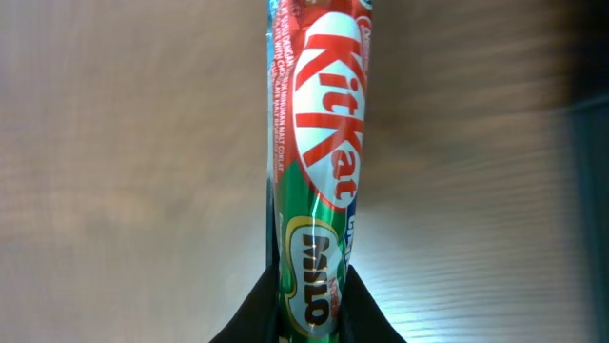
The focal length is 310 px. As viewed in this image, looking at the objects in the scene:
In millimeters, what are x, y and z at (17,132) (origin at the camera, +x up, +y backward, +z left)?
(28, -222, 210)

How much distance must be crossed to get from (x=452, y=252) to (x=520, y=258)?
3.2cm

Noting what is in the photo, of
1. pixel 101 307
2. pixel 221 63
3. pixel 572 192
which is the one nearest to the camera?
pixel 572 192

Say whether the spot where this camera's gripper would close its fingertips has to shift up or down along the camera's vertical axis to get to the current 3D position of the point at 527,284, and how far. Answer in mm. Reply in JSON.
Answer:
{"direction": "down", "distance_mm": 23}

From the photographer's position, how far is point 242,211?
0.186m

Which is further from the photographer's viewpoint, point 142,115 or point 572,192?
point 142,115

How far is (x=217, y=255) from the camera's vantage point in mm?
191

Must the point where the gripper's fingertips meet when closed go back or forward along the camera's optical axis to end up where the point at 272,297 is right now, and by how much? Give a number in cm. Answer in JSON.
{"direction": "back", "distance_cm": 2.4}

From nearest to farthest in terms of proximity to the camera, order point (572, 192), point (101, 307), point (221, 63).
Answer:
point (572, 192), point (221, 63), point (101, 307)

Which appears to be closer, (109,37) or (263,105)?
(263,105)

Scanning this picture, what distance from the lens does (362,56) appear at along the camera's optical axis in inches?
2.49

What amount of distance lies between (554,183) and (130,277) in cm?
25.4

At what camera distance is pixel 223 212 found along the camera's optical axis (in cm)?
18.9

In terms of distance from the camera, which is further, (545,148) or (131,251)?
(131,251)

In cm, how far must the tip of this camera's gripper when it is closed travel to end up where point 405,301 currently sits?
9.8

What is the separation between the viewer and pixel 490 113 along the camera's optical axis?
157 millimetres

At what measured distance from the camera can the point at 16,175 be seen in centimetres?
22.3

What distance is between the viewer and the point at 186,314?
19.6cm

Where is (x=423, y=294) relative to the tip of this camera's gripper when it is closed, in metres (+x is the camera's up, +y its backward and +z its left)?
(-0.032, -0.071, -0.064)

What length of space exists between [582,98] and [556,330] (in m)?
0.115

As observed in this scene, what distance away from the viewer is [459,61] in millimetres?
159

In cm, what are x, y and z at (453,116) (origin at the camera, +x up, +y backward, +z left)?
(2.9, -16.1, -7.6)

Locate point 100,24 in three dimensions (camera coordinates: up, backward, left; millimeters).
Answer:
(99, -205, 139)

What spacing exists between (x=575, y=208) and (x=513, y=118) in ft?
0.172

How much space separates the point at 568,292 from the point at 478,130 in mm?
92

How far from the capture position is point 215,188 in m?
0.190

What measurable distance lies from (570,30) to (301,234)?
17.4 cm
